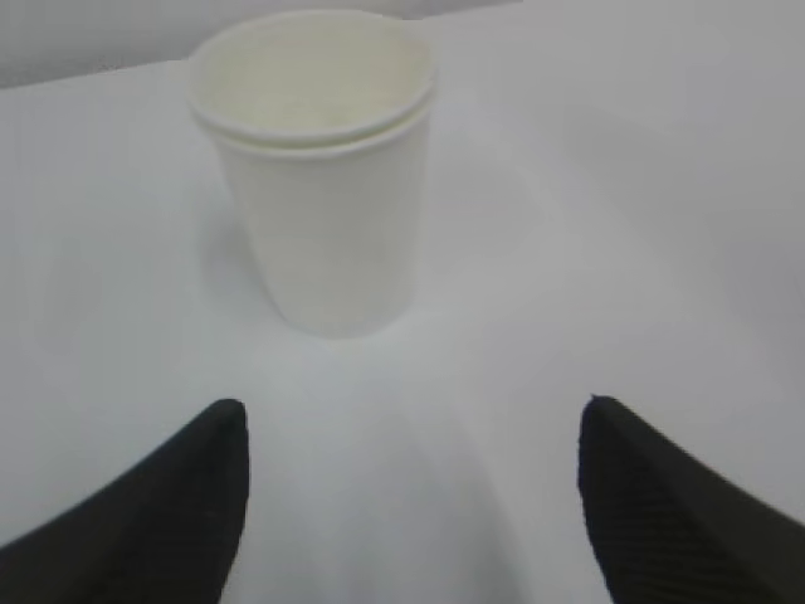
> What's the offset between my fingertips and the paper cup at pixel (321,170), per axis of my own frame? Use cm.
left 2.3; up 4.7; forward 4.9
